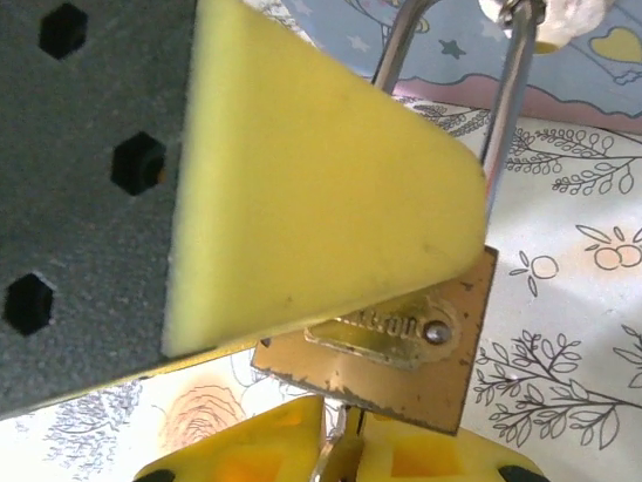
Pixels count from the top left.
What's the z-distance of the point at [418, 153] from the camera?
A: 34 millimetres
B: 52 millimetres
Answer: B
Could you estimate how far the point at [510, 100] is from the camera?
A: 69 millimetres
B: 106 millimetres
Answer: A
If I'm looking through this camera, how far away is the point at [499, 33]?
A: 96 millimetres
B: 66 millimetres
Answer: A
The point at [538, 243] — depth?
A: 106 millimetres
B: 209 millimetres
C: 409 millimetres
Answer: A
Tell me how far into the scene the point at [591, 311] sits, measured from the camera.
A: 95 millimetres
B: 158 millimetres
Answer: A
Depth of the point at [263, 275] from the viewer?
A: 74 millimetres
B: 24 millimetres
C: 42 millimetres
Answer: C
